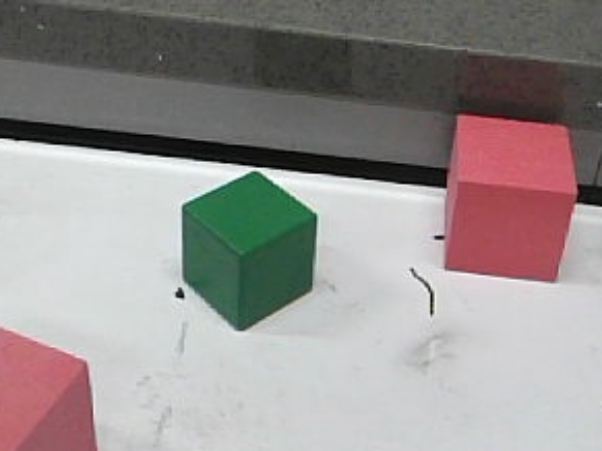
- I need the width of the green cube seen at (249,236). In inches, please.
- Maybe 2.8 in.
